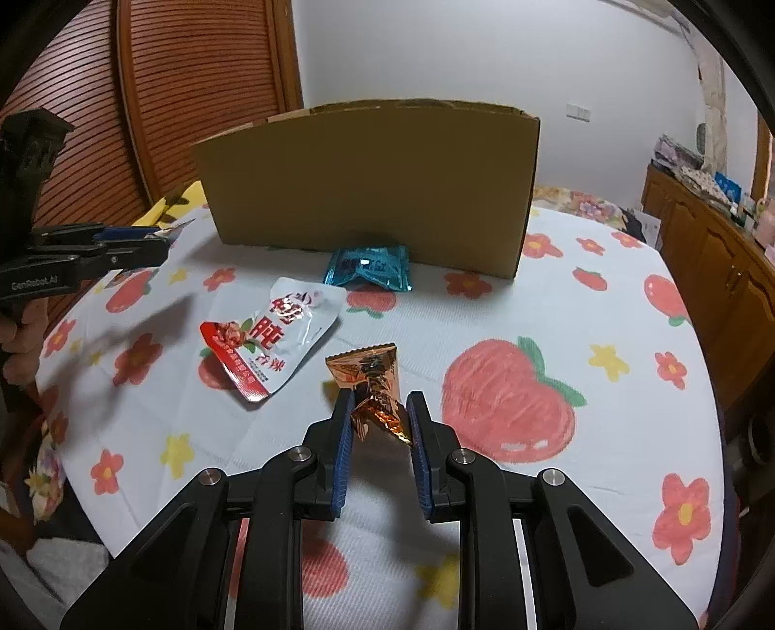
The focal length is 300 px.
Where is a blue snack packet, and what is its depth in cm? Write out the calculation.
Pixel: (380, 265)
Edge pixels: (327, 268), (408, 268)
Apparent size = 408 - 327 = 81 px
True size ≈ 6.1 cm
Depth = focal length · true size / apparent size = 300 · 6.1 / 81 = 22.6 cm
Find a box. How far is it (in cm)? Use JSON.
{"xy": [437, 178], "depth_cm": 17.6}
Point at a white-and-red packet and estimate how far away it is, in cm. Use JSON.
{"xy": [262, 351], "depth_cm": 16.9}
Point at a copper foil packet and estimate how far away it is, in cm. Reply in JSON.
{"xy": [367, 370], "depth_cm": 12.5}
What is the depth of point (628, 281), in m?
0.203
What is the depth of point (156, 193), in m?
0.630
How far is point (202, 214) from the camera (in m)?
0.398
